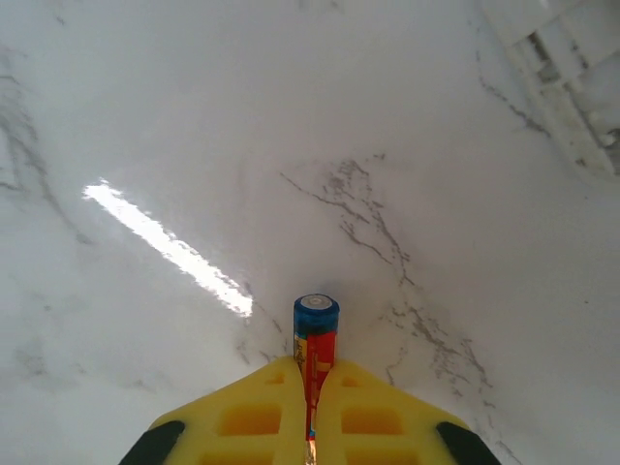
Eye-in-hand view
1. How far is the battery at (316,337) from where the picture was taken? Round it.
Depth: 8 centimetres.
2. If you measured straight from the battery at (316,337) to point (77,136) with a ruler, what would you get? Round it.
7 centimetres or so.
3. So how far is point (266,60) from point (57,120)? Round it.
Best guess: 5 centimetres.
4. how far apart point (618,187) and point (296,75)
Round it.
Around 7 centimetres.
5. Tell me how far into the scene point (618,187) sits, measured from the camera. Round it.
Its depth is about 8 centimetres.
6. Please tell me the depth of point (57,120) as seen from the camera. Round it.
Approximately 9 centimetres.
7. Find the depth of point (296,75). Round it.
The depth is 8 centimetres.
